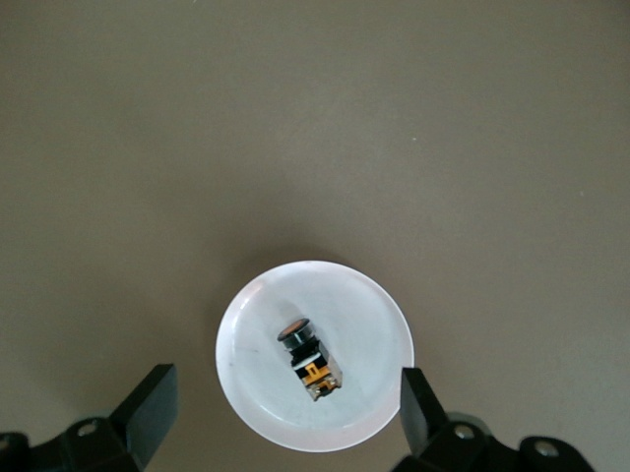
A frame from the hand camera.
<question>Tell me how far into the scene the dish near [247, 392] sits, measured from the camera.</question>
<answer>around 37.3 centimeters</answer>
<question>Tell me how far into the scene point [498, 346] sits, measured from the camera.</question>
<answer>around 36.0 centimeters</answer>
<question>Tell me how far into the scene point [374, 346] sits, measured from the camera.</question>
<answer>around 36.2 centimeters</answer>
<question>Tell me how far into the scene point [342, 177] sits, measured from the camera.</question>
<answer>around 35.5 centimeters</answer>
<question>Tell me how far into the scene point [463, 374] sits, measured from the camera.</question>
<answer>around 36.4 centimeters</answer>
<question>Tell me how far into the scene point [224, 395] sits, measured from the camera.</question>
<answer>around 38.3 centimeters</answer>
